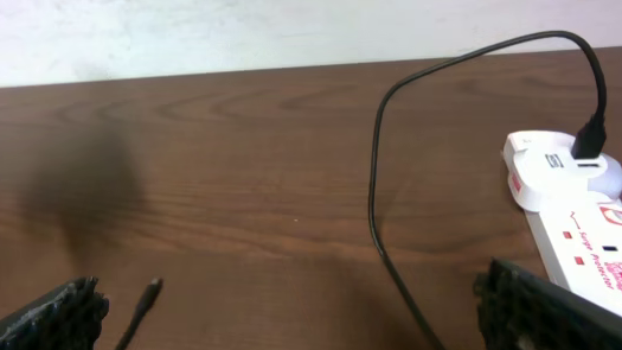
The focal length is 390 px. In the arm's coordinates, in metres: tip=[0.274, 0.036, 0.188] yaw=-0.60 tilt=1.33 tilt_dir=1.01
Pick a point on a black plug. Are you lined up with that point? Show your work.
Black plug: pixel (591, 135)
Going straight down, the gripper lands: below the picture
Error right in the picture ≈ 0.208 m
Error up in the picture ≈ 0.176 m
Picture right, in the arm's axes = (cos(yaw), sin(yaw)) = (cos(-0.60), sin(-0.60)) = (0.825, -0.565)
Picture up, in the arm's axes = (-sin(yaw), cos(yaw)) = (0.565, 0.825)
Move = error right × picture right + error up × picture up = 0.208 × (0.825, -0.565) + 0.176 × (0.565, 0.825) = (0.271, 0.028) m
New position = tip + move = (0.274, 0.036) + (0.271, 0.028) = (0.545, 0.064) m
Distance to move = √(0.271² + 0.028²) = 0.272 m
Lined up (within 0.02 m)? 0.272 ≥ 0.02, so no
